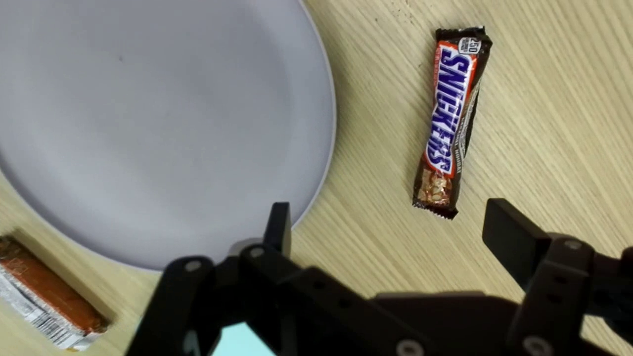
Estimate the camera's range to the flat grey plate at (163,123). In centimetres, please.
Roughly 27.1 cm from the viewpoint.

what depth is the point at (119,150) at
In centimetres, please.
About 28.1 cm from the camera.

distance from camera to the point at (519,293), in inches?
About 12.3 in.

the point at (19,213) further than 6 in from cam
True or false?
True

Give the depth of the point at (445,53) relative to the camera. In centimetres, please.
Its depth is about 22.4 cm.

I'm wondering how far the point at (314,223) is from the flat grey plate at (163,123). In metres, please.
That's roughly 0.140 m.

